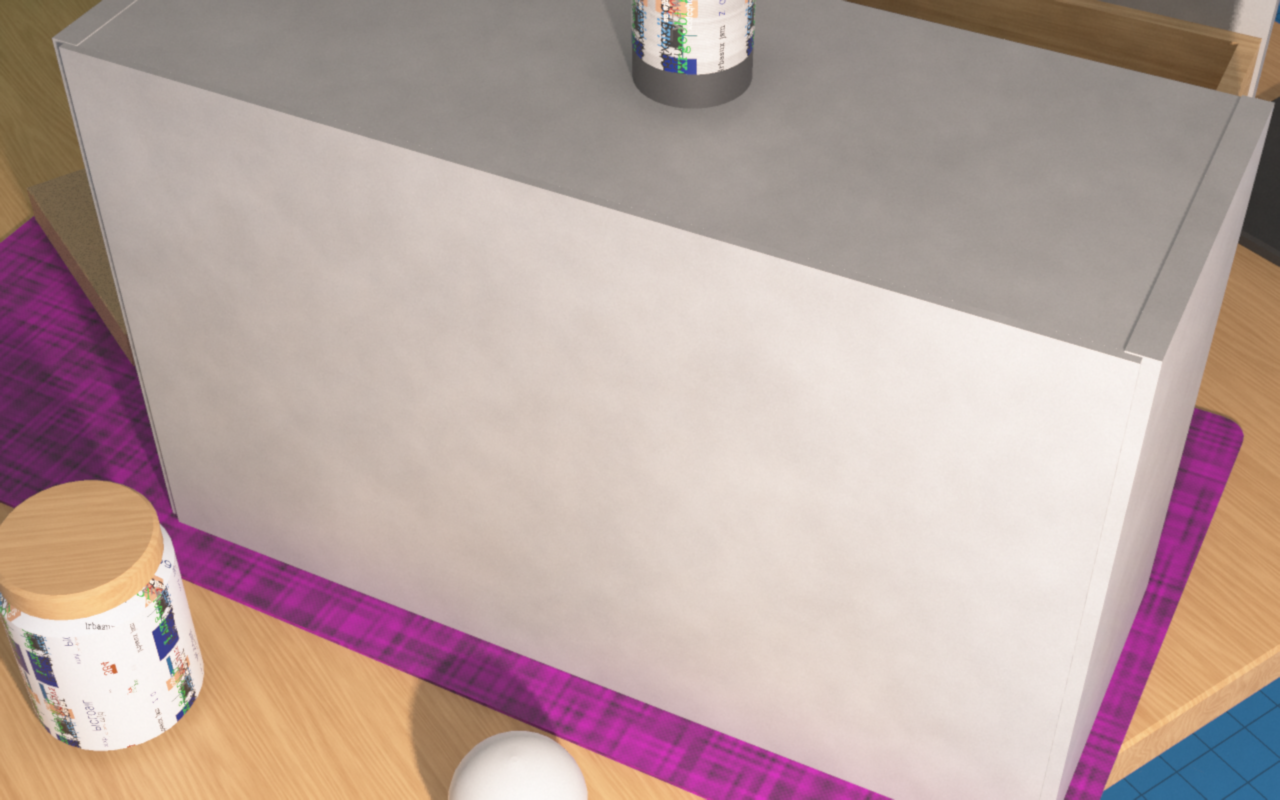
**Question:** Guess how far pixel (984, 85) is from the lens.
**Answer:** 70 cm

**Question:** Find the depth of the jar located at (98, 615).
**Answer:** 76 cm

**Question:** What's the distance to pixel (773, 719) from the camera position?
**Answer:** 79 cm

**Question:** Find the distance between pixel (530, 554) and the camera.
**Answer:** 80 cm

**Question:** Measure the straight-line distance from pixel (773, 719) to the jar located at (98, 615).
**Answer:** 28 cm

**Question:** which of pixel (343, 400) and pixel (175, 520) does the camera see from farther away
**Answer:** pixel (175, 520)

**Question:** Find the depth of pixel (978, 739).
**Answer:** 74 cm

